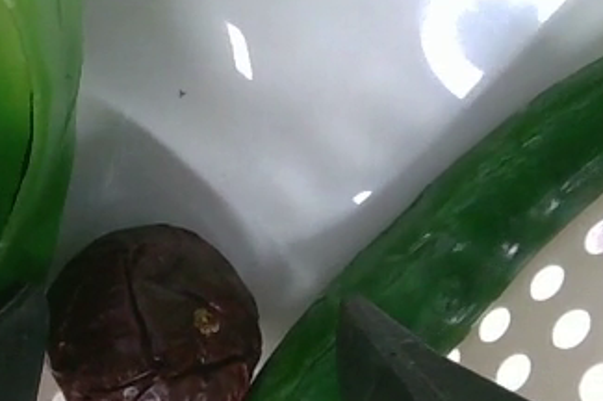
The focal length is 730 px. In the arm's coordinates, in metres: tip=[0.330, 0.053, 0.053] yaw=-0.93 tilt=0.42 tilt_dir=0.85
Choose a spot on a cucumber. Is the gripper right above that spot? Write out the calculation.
Cucumber: pixel (474, 231)
Where the gripper would land: (193, 277)
Error right in the picture: about 0.058 m
Error up in the picture: about 0.016 m
Picture right, in the arm's axes = (cos(yaw), sin(yaw)) = (cos(-0.93), sin(-0.93)) = (0.598, -0.802)
Picture up, in the arm's axes = (-sin(yaw), cos(yaw)) = (0.802, 0.598)
Move = error right * picture right + error up * picture up = 0.058 * (0.598, -0.802) + 0.016 * (0.802, 0.598) = (0.048, -0.037) m
Goal = tip + move = (0.330, 0.053) + (0.048, -0.037) = (0.378, 0.016) m
Length of the move = sqrt(0.048^2 + (-0.037)^2) = 0.061 m
Lined up (within 0.02 m)? 0.061 >= 0.02, so no
